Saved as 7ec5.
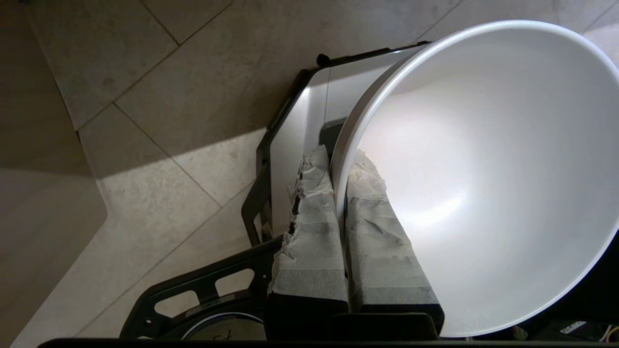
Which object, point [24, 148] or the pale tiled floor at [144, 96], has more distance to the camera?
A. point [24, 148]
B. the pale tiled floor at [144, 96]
B. the pale tiled floor at [144, 96]
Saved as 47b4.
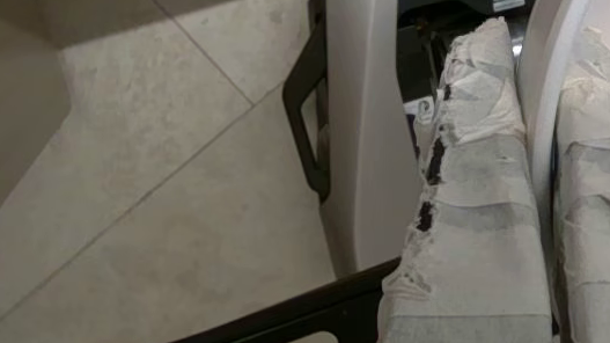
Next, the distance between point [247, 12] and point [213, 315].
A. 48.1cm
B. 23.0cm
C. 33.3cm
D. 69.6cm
A. 48.1cm
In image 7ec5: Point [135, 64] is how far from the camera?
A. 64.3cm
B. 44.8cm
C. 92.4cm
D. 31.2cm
A. 64.3cm
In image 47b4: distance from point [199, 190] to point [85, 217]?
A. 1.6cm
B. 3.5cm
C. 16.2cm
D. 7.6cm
C. 16.2cm
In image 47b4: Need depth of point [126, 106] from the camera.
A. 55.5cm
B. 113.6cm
B. 113.6cm
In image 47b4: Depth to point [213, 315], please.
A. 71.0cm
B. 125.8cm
B. 125.8cm
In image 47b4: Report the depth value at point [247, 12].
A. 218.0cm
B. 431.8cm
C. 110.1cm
C. 110.1cm
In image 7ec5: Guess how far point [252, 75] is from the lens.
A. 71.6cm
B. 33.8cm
A. 71.6cm
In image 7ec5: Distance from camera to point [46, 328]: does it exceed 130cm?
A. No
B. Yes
A. No
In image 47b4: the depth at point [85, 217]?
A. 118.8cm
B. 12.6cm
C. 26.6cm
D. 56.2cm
A. 118.8cm
